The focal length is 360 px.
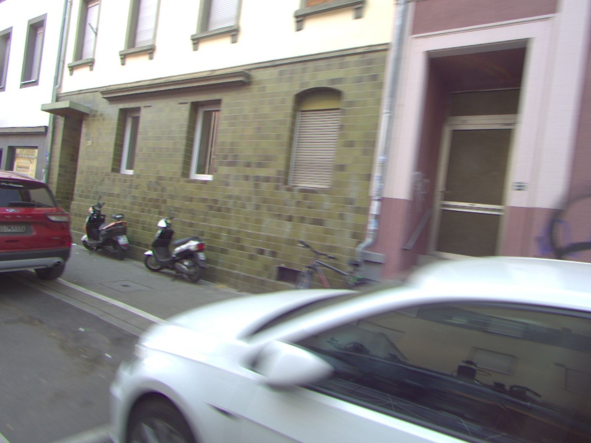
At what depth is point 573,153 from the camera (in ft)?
13.2

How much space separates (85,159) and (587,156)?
11032 mm

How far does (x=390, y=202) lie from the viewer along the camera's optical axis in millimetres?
5274

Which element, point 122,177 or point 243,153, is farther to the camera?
point 122,177

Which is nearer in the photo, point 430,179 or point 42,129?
point 430,179

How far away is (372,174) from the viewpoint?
5.45 m

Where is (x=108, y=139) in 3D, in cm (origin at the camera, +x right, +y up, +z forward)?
(-472, 200, 966)

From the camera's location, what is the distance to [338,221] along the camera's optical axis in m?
5.72

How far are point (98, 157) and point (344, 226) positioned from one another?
7473 millimetres

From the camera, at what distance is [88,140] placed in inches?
404

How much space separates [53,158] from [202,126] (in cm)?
604

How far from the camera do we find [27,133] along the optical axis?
12146 millimetres

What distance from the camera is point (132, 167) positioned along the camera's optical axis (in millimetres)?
10029

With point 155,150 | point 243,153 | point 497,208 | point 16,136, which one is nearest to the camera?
point 497,208

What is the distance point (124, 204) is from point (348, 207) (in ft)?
19.8

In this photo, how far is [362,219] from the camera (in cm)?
546

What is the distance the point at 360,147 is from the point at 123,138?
6.84 m

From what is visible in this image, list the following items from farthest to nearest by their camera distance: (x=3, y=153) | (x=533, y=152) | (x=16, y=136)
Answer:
(x=3, y=153) → (x=16, y=136) → (x=533, y=152)

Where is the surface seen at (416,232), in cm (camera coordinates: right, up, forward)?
(194, -17, 572)

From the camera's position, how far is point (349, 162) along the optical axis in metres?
5.69

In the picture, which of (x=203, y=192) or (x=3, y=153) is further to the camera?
(x=3, y=153)

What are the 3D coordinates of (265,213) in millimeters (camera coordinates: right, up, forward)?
(-517, 129, 6560)

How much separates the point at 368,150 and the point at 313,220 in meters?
1.39
